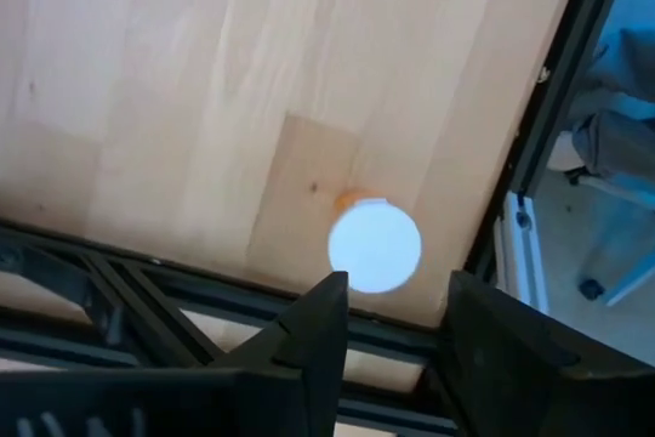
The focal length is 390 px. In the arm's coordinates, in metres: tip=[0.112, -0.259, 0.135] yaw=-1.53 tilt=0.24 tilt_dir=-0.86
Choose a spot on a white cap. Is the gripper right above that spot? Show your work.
White cap: pixel (374, 248)
Spot straight below the gripper: (349, 228)
Error right in the image ≈ 0.012 m
Error up in the image ≈ -0.010 m
Image right, in the arm's axes = (cos(yaw), sin(yaw)) = (cos(-1.53), sin(-1.53)) = (0.041, -0.999)
Image up, in the arm's axes = (-sin(yaw), cos(yaw)) = (0.999, 0.041)
Move = error right × image right + error up × image up = 0.012 × (0.041, -0.999) + (-0.010) × (0.999, 0.041) = (-0.009, -0.012) m
New position = tip + move = (0.112, -0.259) + (-0.009, -0.012) = (0.103, -0.271) m
Length of the move = √((-0.009)² + (-0.012)²) = 0.015 m
Lined up (within 0.02 m)? 0.015 < 0.02, so yes
